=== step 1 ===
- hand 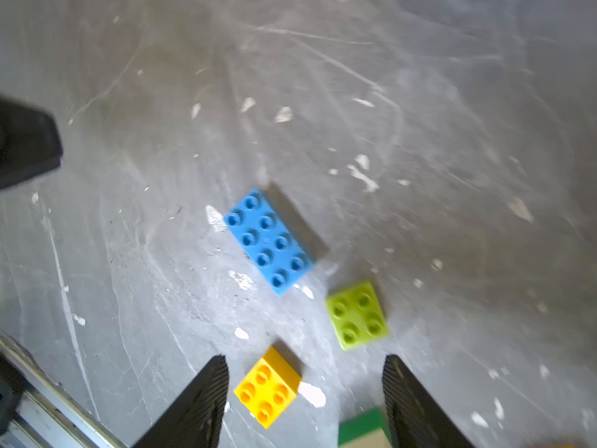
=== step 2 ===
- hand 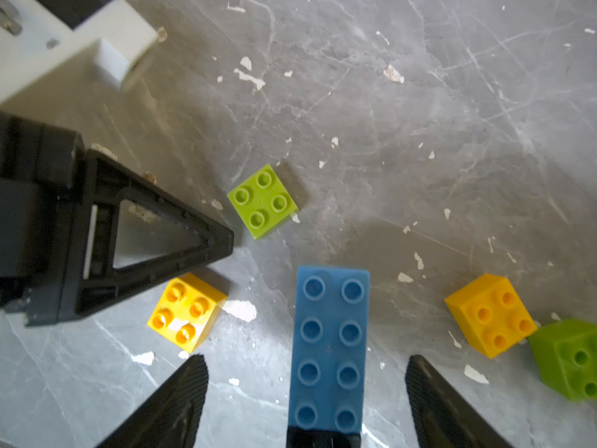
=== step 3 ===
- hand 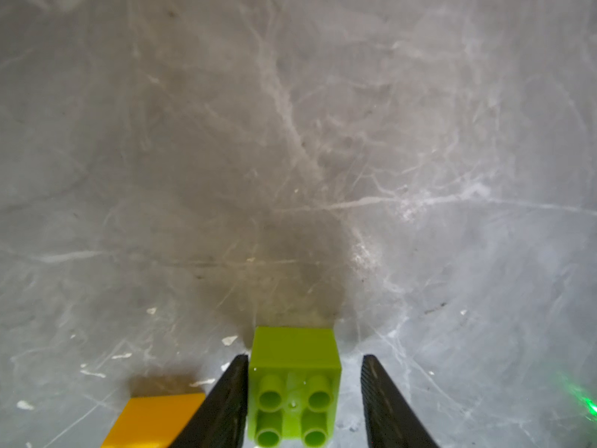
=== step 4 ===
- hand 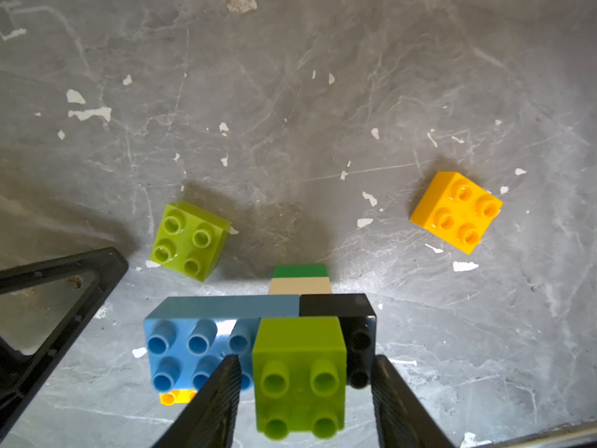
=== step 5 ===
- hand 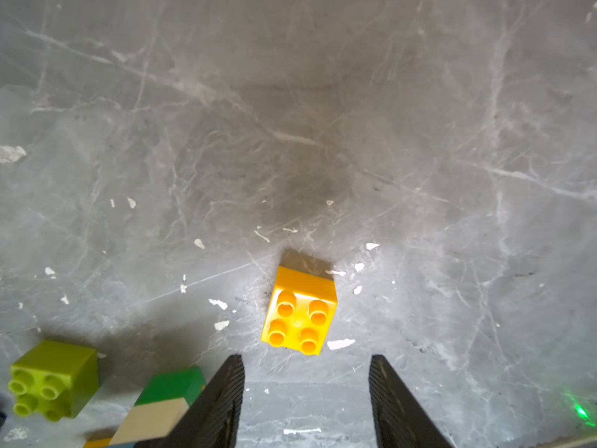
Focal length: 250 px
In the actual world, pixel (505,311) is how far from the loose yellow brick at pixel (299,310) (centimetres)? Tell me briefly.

About 12.5 centimetres.

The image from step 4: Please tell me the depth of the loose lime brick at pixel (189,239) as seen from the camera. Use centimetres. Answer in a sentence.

That's 13.7 centimetres.

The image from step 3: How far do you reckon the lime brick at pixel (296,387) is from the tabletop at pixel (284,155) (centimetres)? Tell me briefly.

Around 7.5 centimetres.

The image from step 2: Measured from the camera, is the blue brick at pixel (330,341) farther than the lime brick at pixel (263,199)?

no

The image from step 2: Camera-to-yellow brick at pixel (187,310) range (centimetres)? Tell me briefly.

Maybe 14.7 centimetres.

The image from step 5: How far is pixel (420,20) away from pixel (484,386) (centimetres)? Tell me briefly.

Somewhere around 20.2 centimetres.

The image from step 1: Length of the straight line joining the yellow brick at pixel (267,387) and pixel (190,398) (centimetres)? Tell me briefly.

About 11.1 centimetres.

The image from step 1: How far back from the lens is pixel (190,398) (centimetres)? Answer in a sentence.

That's 7.1 centimetres.

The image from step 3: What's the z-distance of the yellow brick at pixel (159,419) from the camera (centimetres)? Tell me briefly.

9.9 centimetres from the camera.

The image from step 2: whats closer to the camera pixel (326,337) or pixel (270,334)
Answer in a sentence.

Pixel (326,337) is the nearer one.

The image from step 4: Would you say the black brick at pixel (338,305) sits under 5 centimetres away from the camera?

no

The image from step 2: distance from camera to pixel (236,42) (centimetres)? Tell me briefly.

Somewhere near 18.2 centimetres.

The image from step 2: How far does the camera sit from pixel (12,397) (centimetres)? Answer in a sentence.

Its depth is about 17.2 centimetres.

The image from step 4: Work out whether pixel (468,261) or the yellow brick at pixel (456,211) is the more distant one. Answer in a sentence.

I think pixel (468,261).

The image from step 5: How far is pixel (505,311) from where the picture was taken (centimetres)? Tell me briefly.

Maybe 14.7 centimetres.

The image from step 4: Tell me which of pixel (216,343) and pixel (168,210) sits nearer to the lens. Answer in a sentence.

Pretty sure it's pixel (216,343).

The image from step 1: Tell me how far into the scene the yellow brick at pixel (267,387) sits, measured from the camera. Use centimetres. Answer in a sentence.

It's about 16.7 centimetres away.

